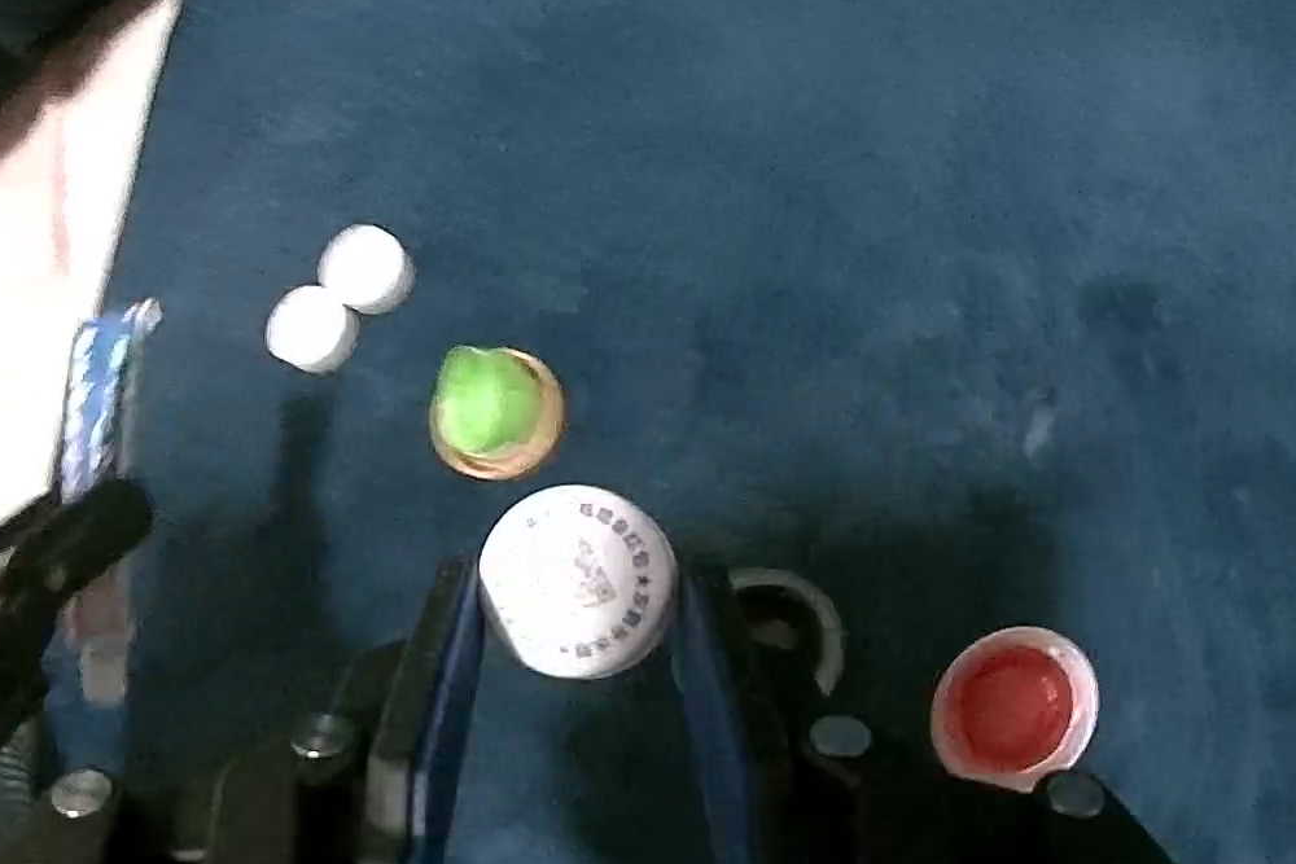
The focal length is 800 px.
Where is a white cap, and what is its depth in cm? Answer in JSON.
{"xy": [368, 270], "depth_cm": 28.3}
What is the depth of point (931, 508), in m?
0.192
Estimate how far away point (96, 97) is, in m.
0.447
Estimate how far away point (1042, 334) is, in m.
0.194
